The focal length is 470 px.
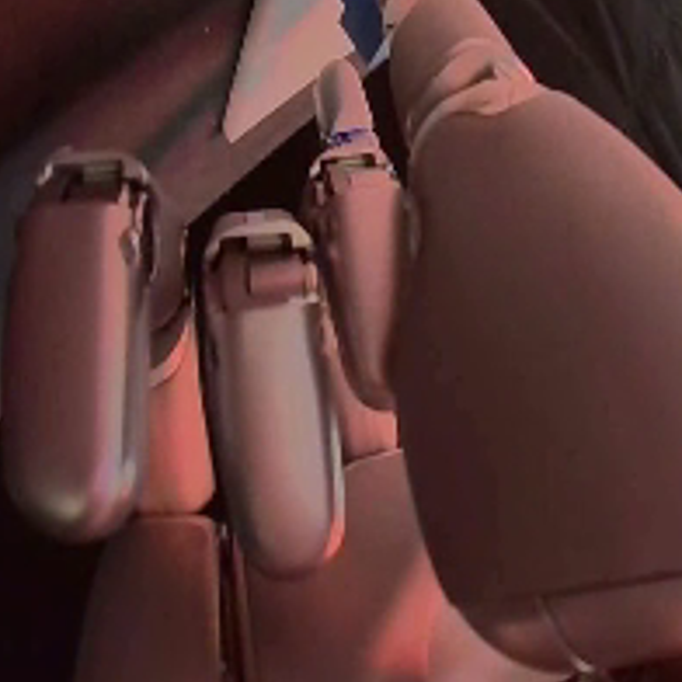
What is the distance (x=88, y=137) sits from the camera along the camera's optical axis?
0.113 metres

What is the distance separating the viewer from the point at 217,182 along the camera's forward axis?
24.6cm

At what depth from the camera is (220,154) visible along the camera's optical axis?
214 millimetres

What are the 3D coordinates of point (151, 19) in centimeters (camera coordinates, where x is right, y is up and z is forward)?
(-4.6, 5.4, 9.3)

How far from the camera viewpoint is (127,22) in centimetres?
8.8

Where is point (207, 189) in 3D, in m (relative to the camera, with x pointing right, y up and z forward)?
(-0.072, 0.060, 0.241)

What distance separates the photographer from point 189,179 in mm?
206

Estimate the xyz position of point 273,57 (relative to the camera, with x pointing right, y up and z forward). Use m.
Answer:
(-0.026, 0.076, 0.150)

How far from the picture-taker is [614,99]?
2.450 ft

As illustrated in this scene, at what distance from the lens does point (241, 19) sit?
0.123m

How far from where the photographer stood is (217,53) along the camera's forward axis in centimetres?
13.0

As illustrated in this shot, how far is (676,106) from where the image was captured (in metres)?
0.874
